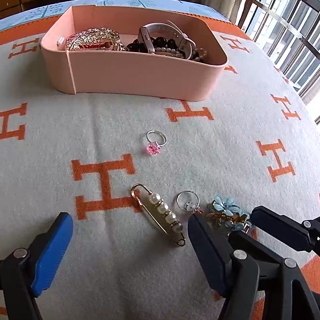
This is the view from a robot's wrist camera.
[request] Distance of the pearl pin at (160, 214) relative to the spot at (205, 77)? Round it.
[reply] 12 centimetres
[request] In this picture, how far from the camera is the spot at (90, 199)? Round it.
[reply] 12 centimetres
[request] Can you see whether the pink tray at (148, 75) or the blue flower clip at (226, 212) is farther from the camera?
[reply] The pink tray
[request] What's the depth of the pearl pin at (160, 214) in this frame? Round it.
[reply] 13 centimetres
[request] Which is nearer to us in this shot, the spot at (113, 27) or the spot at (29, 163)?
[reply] The spot at (29, 163)
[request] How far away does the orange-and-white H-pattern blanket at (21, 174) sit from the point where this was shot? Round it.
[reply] 12 centimetres
